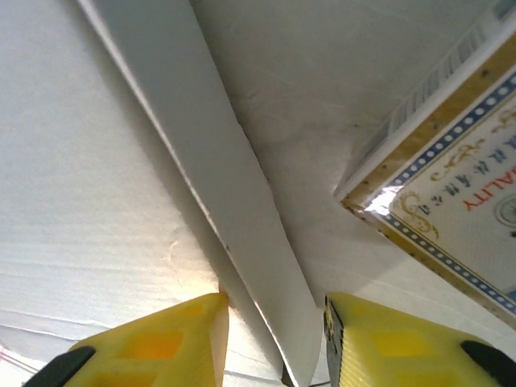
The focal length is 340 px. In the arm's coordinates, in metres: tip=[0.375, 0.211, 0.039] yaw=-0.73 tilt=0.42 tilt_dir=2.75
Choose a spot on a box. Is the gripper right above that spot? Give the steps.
Box: pixel (449, 177)
Where the gripper would land: (293, 270)
Offset right in the image ≈ 0.032 m
Offset up in the image ≈ 0.049 m
Image right, in the arm's axes = (cos(yaw), sin(yaw)) = (cos(-0.73), sin(-0.73)) = (0.745, -0.667)
Image up, in the arm's axes = (-sin(yaw), cos(yaw)) = (0.667, 0.745)
Move = offset right × image right + offset up × image up = 0.032 × (0.745, -0.667) + 0.049 × (0.667, 0.745) = (0.057, 0.015) m
Target = tip + move = (0.375, 0.211) + (0.057, 0.015) = (0.432, 0.226) m
Length of the move = √(0.057² + 0.015²) = 0.059 m
Lined up (within 0.02 m)? 0.059 ≥ 0.02, so no
